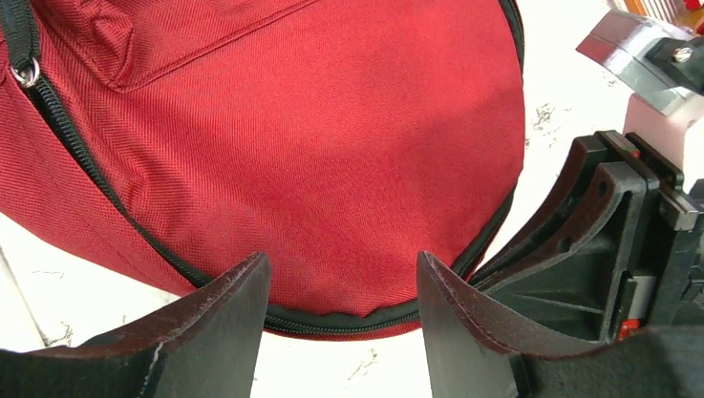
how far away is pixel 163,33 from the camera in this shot approximately 0.20 m
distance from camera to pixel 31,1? approximately 0.17 m
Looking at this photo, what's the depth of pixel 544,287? approximately 0.22 m
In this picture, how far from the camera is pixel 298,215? approximately 0.22 m
